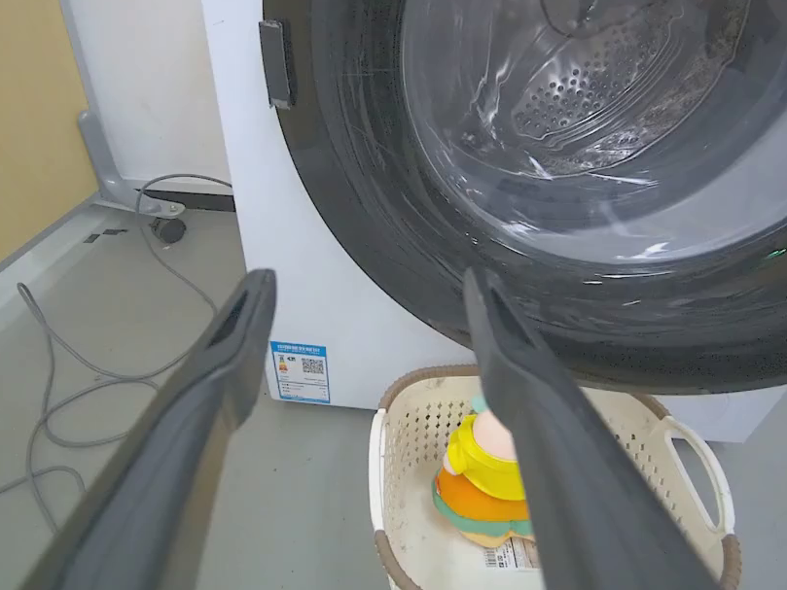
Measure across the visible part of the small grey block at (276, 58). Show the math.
True size: about 6.2 cm
Opposite edges: (271, 19), (283, 108)
Size in the image = sqrt((283 - 271)^2 + (108 - 19)^2) = 90 px
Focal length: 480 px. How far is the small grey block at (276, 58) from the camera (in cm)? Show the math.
Depth = focal length * true size / size in the image = 480 * 6.2 / 90 = 33.1 cm
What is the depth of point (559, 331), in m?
0.41
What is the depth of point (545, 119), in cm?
42.9
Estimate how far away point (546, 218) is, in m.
0.45
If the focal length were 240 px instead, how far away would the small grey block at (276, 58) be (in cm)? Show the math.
Depth = focal length * true size / size in the image = 240 * 6.2 / 90 = 16.5 cm
